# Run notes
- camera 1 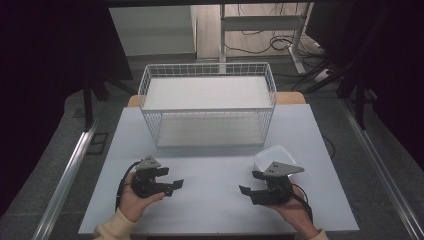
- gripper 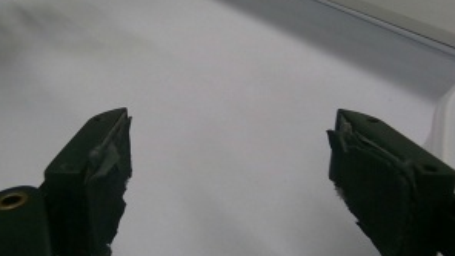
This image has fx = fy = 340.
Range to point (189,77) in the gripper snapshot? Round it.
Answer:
About 24 cm
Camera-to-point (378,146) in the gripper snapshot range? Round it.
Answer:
About 8 cm
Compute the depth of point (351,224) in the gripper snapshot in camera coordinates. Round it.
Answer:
About 17 cm
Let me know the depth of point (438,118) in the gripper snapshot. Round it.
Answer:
About 13 cm
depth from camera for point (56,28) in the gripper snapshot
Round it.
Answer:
About 29 cm
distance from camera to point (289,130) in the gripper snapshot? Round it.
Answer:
About 21 cm
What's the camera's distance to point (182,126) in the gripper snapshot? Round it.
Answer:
About 22 cm
